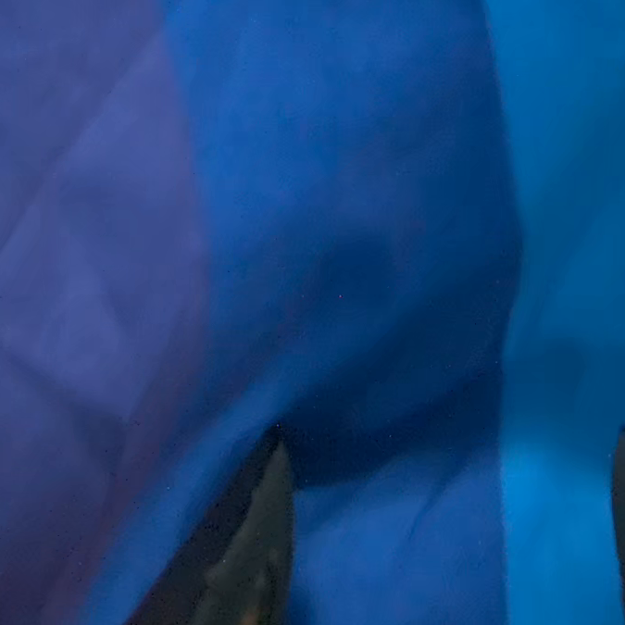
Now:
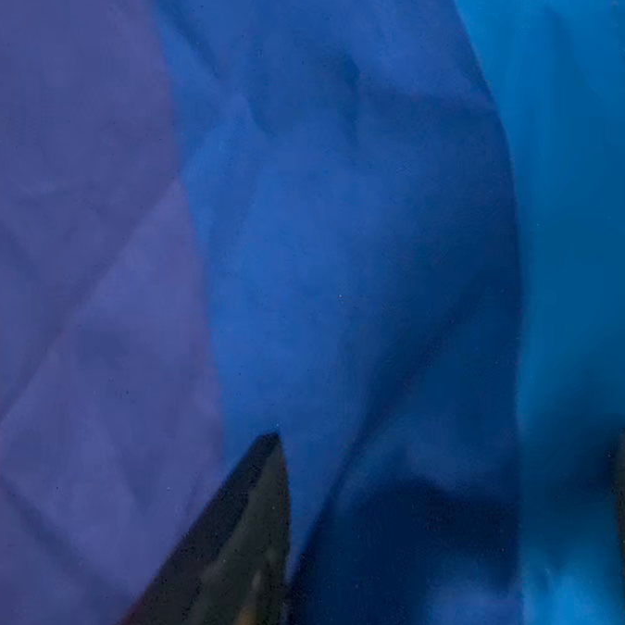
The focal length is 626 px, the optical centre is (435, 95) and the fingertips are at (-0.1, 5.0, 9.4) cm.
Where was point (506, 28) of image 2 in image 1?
out of view
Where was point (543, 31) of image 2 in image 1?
out of view
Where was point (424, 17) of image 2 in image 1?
out of view
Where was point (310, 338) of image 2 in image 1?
[298, 171]
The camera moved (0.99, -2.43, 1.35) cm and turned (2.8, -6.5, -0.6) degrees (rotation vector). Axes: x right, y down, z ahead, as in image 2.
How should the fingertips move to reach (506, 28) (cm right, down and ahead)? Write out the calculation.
Match in image 1: out of view, so can't triangulate
Depth: about 10.2 cm
Right of the camera = (x - centre x) * depth / focal length = (506 - 435) * 10.2 / 626 = 1.2 cm
Down from the camera = (y - centre y) * depth / focal length = (28 - 95) * 10.2 / 626 = -1.1 cm
Offset = (right, down, depth) - fingertips = (1.2, -1.1, 10.2) - (-0.1, 5.0, 9.4) = (1.3, -6.1, 0.8) cm
If I closed now, would that point be between the fingertips? no
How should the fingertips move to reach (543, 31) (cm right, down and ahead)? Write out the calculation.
Match in image 1: out of view, so can't triangulate
Depth: about 10.0 cm
Right of the camera = (x - centre x) * depth / focal length = (543 - 435) * 10.0 / 626 = 1.7 cm
Down from the camera = (y - centre y) * depth / focal length = (31 - 95) * 10.0 / 626 = -1.0 cm
Offset = (right, down, depth) - fingertips = (1.7, -1.0, 10.0) - (-0.1, 5.0, 9.4) = (1.8, -6.0, 0.6) cm
If I closed now, would that point be between the fingertips? no
